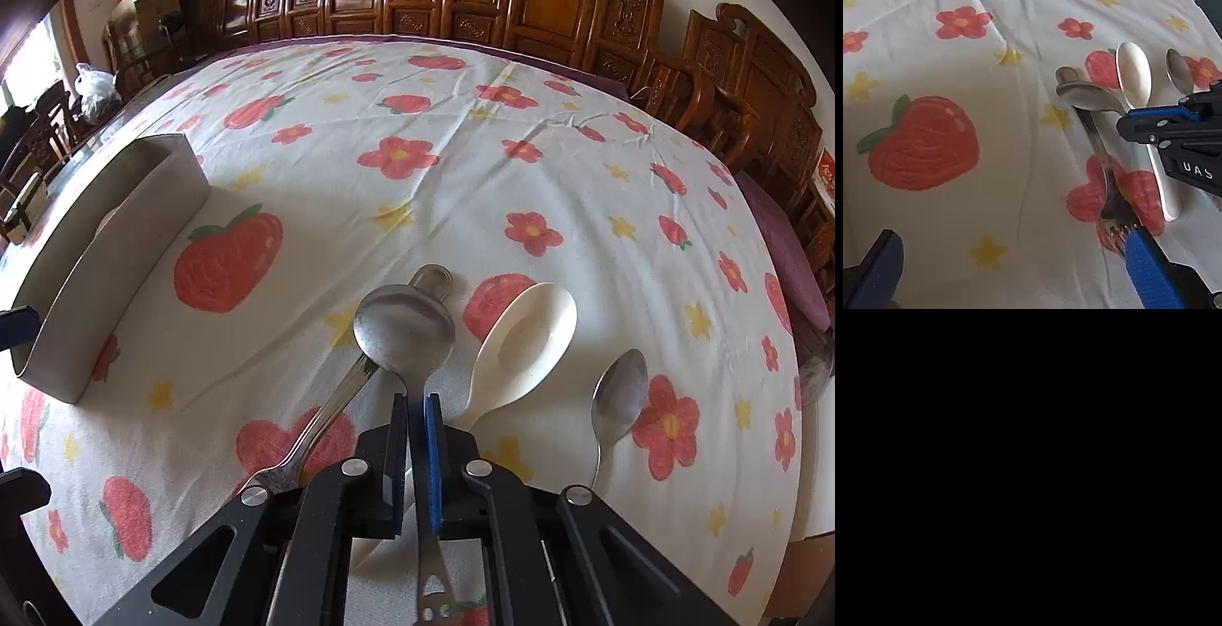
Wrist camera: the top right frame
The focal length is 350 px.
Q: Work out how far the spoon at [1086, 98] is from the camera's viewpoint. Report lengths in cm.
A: 25.8
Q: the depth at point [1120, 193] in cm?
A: 22.5
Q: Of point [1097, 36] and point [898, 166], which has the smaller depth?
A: point [898, 166]
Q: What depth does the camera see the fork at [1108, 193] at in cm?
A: 22.4
